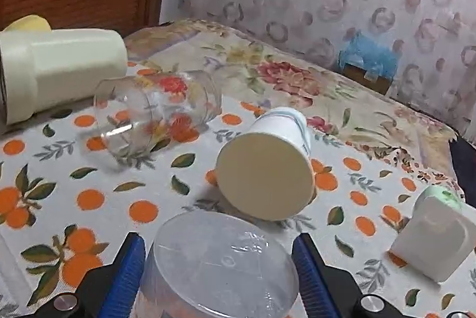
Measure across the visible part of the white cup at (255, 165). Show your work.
Real size ~ 6.8 cm
Edge pixels: (215, 169), (310, 161)
Apparent size = sqrt((310 - 215)**2 + (169 - 161)**2) = 95 px
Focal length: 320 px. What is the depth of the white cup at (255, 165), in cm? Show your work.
Depth = focal length * real size / apparent size = 320 * 6.8 / 95 = 22.9 cm
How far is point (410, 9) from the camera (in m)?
1.545
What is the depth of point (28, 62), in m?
0.233
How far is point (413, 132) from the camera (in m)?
1.073
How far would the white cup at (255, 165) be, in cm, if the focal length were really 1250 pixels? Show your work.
Depth = focal length * real size / apparent size = 1250 * 6.8 / 95 = 89.5 cm
